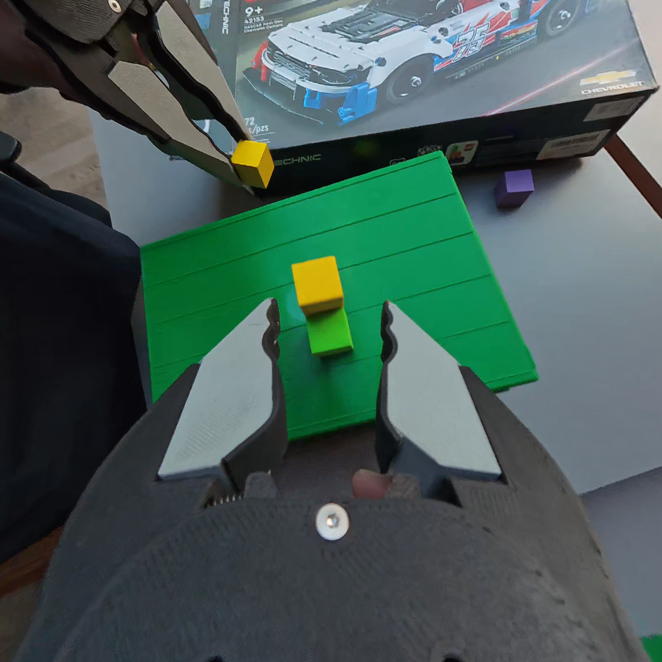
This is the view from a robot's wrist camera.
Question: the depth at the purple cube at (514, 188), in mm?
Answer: The camera is 284 millimetres from the purple cube at (514, 188).

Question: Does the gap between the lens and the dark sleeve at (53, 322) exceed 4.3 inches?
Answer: yes

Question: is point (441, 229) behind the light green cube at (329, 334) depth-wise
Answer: yes

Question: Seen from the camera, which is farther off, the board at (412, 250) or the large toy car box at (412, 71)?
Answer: The large toy car box is further away.

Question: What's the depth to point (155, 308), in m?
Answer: Point (155, 308) sits about 0.224 metres away.

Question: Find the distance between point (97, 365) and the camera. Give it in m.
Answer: About 0.276 metres from the camera.

